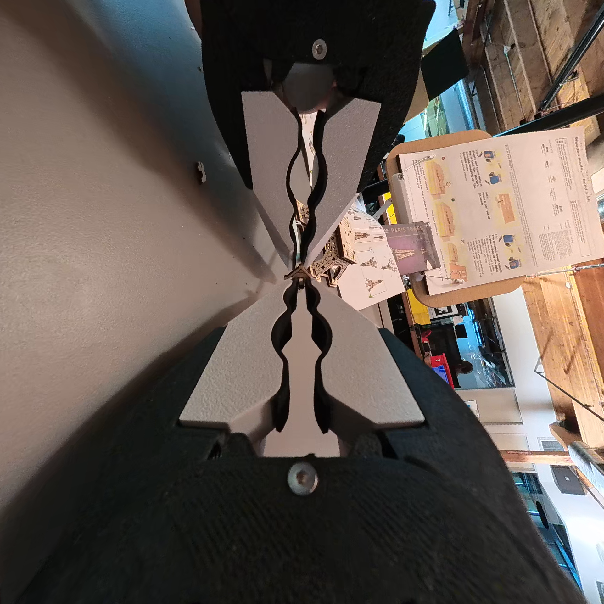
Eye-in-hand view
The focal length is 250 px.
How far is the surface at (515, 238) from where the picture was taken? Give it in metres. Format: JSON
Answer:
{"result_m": 0.513}
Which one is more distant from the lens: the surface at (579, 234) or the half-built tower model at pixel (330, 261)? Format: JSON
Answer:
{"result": "surface at (579, 234)"}
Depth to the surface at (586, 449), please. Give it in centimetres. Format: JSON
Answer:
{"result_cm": 439.0}
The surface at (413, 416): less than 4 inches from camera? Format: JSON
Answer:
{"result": true}
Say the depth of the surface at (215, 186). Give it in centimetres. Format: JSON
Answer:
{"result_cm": 14.8}
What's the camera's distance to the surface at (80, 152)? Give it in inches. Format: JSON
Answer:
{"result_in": 3.4}
